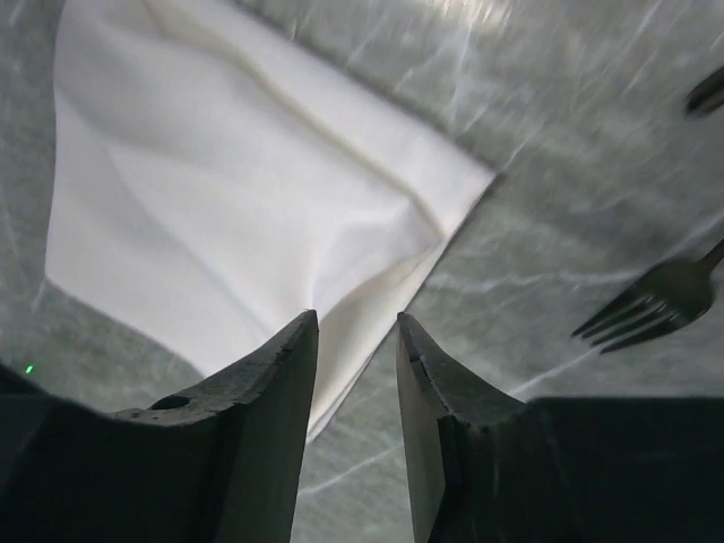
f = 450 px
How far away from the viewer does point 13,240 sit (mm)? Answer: 374mm
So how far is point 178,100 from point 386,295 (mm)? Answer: 163mm
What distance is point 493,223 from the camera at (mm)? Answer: 214mm
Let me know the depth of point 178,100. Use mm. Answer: 251mm
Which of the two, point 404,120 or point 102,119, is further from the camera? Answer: point 102,119
